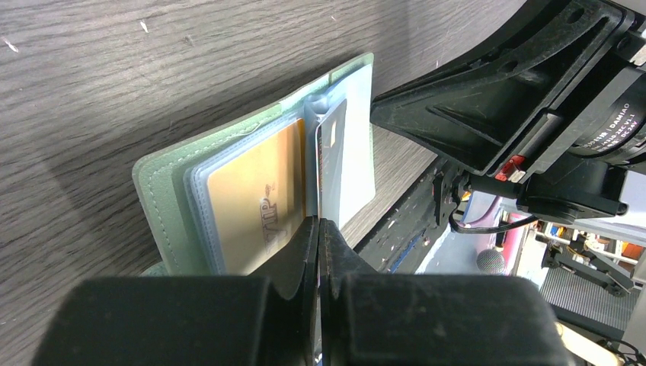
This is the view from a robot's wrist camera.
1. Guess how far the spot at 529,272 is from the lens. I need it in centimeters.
129.2 centimeters.
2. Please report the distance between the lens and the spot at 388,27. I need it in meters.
0.217 meters.
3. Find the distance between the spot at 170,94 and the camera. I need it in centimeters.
11.7 centimeters.
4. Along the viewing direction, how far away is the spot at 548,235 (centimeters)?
128.8 centimeters.
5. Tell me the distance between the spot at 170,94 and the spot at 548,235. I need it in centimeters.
152.5 centimeters.
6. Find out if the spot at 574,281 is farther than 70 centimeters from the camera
Yes.
